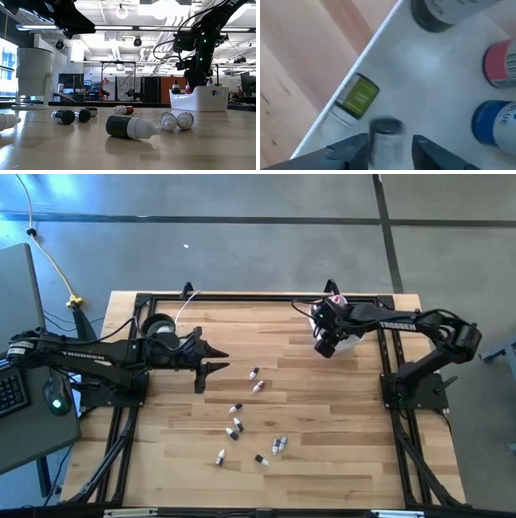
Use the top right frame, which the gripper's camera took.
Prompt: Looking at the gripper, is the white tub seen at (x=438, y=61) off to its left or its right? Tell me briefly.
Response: Right, that's it.

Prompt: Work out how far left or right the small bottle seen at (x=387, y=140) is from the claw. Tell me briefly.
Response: 0.1 cm to the left.

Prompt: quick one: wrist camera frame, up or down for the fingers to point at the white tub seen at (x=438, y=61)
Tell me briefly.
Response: Needs to go up.

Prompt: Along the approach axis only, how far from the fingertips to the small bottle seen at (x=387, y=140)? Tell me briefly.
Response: About 2.8 cm along the axis.

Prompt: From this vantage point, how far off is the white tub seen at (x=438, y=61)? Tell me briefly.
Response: The white tub seen at (x=438, y=61) sits about 16.0 cm away.

